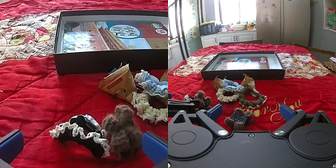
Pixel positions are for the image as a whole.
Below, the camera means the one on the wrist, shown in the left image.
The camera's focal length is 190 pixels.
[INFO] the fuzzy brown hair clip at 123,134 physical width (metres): 0.032
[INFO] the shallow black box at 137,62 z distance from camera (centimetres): 30.2
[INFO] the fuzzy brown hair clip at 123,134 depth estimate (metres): 0.167
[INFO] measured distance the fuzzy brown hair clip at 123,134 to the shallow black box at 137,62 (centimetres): 16.7
